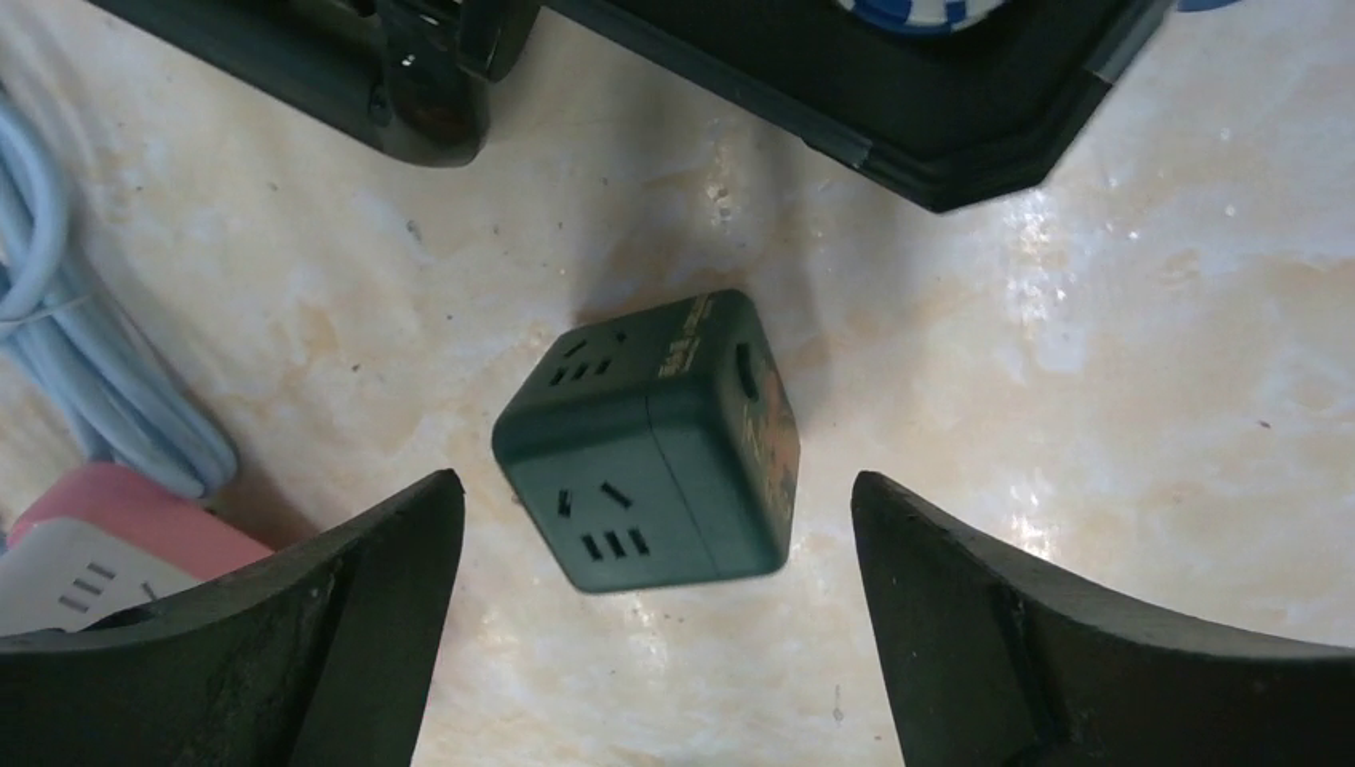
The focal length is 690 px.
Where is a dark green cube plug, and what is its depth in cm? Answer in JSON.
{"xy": [646, 438], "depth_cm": 14.7}
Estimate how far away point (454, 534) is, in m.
0.137
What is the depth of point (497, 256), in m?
0.197
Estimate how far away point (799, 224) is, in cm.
17.3
